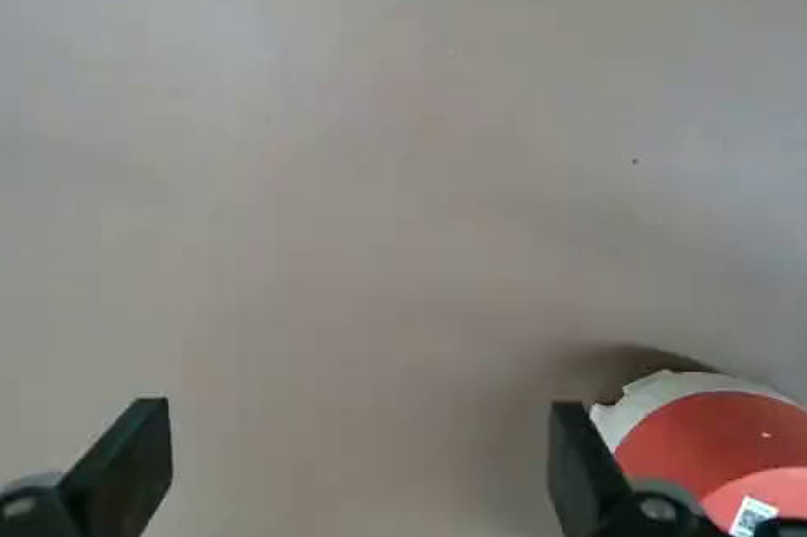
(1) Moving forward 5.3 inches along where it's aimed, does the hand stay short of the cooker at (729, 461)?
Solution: Yes
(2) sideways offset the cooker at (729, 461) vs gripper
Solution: 8.1 inches to the right
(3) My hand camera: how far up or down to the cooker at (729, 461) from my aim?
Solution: 5.3 inches down
